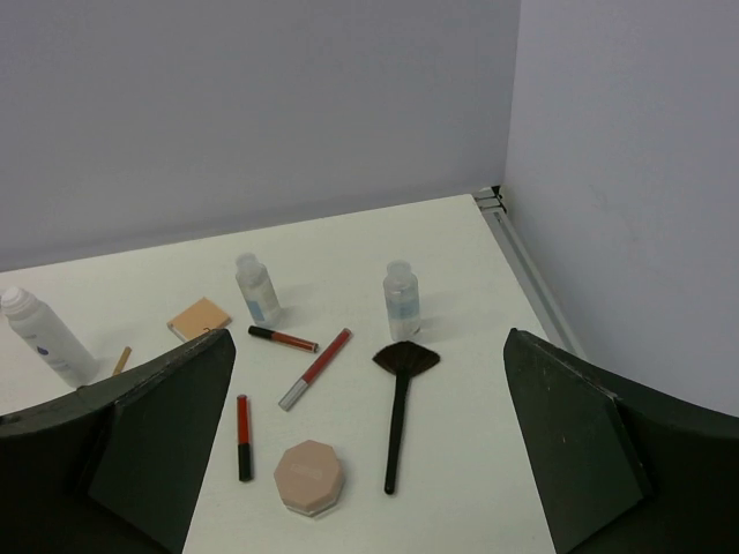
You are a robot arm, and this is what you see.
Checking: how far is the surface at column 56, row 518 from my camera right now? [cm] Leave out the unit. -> 6.7
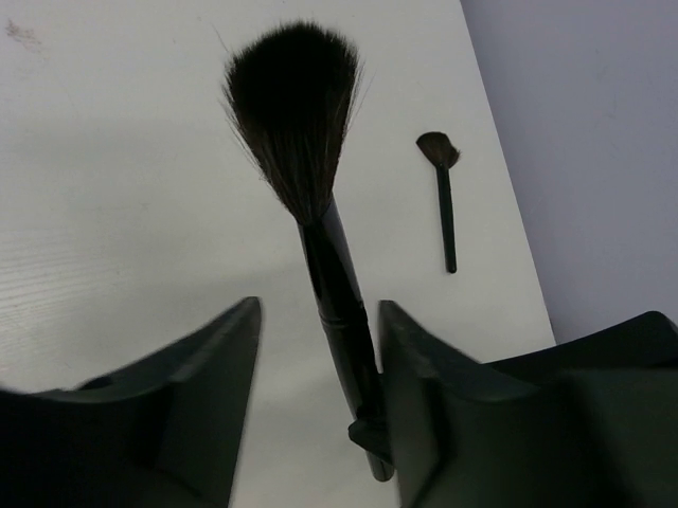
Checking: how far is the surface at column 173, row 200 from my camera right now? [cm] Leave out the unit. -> 31.2
